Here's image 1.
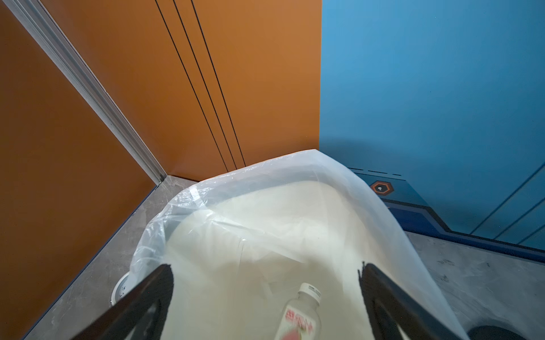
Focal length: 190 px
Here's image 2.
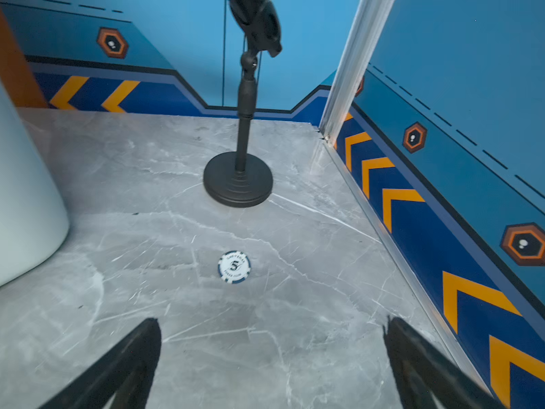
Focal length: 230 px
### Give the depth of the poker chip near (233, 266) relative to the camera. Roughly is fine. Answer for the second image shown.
28 cm.

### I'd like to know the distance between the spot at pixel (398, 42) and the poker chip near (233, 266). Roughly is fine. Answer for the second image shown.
45 cm.

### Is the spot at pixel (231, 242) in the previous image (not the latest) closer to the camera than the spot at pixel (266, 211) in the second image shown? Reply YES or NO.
YES.

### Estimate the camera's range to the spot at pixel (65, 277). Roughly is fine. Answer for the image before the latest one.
55 cm.

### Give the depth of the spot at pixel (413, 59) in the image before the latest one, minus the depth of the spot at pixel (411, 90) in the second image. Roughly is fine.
-12 cm.

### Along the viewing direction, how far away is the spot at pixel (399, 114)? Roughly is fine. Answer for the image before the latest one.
30 cm.

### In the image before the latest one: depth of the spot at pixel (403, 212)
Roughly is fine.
44 cm.

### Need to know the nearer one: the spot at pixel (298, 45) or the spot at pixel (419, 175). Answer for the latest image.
The spot at pixel (419, 175).

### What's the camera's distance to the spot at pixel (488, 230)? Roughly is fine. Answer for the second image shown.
29 cm.

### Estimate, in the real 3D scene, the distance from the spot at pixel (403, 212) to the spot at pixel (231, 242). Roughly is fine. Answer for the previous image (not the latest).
40 cm.

